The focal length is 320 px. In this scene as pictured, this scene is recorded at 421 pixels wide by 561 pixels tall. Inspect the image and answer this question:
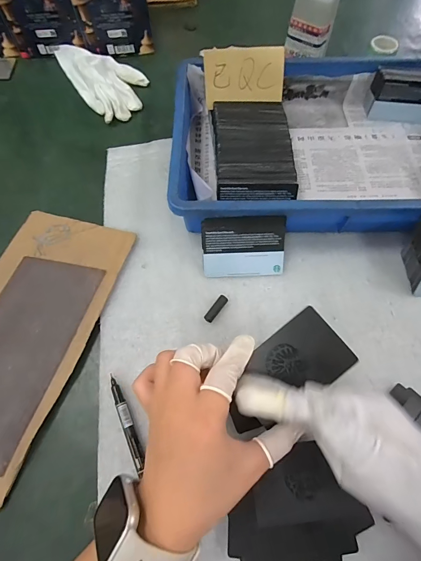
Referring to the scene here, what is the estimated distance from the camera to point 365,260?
1.164ft

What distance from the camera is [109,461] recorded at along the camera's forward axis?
10.67 inches

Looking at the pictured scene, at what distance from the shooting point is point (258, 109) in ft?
1.266

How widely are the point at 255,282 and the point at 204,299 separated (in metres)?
0.058

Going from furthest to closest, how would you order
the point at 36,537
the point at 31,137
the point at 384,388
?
1. the point at 31,137
2. the point at 384,388
3. the point at 36,537

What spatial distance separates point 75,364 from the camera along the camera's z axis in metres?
0.304

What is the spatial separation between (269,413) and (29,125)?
50.5 centimetres

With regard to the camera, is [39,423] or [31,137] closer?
[39,423]

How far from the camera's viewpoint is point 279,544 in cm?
24.1

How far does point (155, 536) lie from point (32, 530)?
135 millimetres

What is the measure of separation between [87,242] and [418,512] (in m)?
0.361

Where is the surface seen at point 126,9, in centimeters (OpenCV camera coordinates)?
(-12.2, -39.4, 46.3)

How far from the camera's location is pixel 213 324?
32.3 cm

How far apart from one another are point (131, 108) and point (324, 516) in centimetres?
52.3

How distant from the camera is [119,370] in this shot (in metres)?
0.306

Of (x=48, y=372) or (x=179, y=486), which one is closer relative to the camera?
(x=179, y=486)

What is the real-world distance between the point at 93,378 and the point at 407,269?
1.126 ft

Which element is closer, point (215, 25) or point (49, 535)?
point (49, 535)

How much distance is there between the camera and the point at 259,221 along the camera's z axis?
0.329m

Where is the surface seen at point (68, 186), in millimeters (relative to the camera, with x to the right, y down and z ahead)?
(-183, -121, 410)

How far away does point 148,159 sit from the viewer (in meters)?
0.419

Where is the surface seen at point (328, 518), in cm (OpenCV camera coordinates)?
(9.2, 18.6, 24.8)

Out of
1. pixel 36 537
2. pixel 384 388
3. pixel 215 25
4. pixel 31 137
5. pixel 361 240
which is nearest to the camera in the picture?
pixel 36 537
